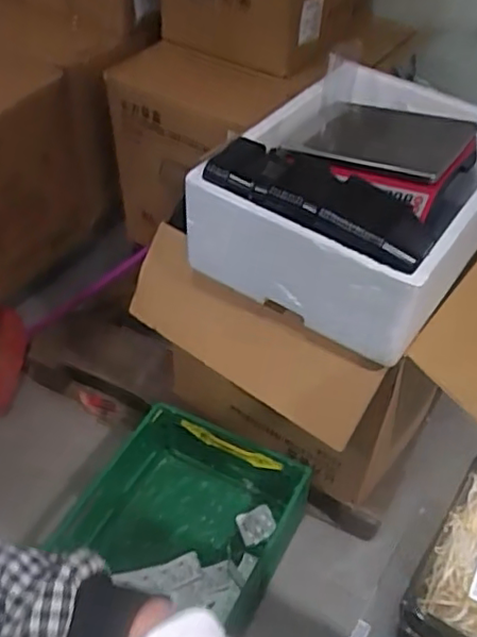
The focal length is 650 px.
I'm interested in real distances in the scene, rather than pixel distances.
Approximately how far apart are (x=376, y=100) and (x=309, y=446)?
70.2 centimetres

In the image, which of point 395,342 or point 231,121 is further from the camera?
point 231,121

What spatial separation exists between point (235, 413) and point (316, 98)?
698 mm

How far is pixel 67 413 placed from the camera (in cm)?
177.9

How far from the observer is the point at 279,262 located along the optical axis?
1.008m

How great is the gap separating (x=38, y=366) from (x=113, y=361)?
199mm

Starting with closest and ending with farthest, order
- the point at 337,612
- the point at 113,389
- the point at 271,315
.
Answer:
the point at 271,315 < the point at 337,612 < the point at 113,389

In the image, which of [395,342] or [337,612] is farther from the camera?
[337,612]

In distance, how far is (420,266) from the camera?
89.7cm

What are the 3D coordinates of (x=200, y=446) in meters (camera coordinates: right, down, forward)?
(-0.095, 0.323, 1.623)

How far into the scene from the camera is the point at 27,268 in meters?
2.001

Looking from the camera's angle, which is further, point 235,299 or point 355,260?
point 235,299

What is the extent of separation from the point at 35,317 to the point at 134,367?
1.250ft

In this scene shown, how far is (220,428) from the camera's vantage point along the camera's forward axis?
1.509m

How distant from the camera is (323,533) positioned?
1501mm

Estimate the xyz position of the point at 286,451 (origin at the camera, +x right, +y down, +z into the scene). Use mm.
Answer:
(106, 294, 1405)

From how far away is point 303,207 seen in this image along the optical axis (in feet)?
3.170

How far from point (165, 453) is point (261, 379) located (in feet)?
1.852

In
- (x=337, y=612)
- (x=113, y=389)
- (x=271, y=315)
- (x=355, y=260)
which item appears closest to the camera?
(x=355, y=260)

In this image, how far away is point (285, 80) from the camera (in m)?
1.703

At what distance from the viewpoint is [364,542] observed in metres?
1.459

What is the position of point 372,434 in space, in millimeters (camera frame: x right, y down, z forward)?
(255, 220, 1198)

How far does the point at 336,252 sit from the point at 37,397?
3.841 feet
